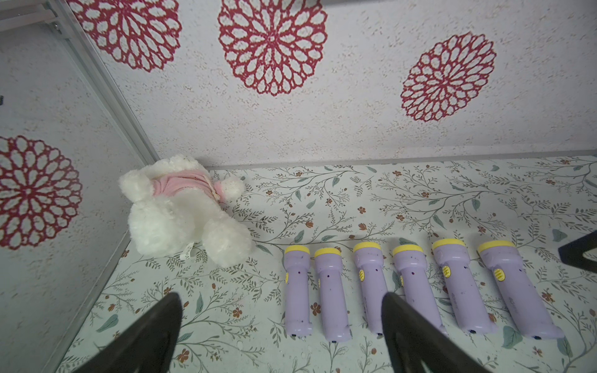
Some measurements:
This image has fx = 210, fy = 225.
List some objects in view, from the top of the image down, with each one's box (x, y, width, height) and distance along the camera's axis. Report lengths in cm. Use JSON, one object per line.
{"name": "white plush toy", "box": [119, 155, 134, 112], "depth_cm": 32.9}
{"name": "purple flashlight", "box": [432, 239, 65, 95], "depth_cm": 28.4}
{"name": "purple flashlight", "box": [478, 241, 86, 98], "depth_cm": 29.0}
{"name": "purple flashlight", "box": [353, 242, 35, 92], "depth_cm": 33.5}
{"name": "purple flashlight", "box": [392, 244, 55, 91], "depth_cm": 32.7}
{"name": "purple flashlight", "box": [284, 245, 28, 92], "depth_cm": 34.3}
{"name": "purple flashlight", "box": [314, 248, 37, 94], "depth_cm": 33.1}

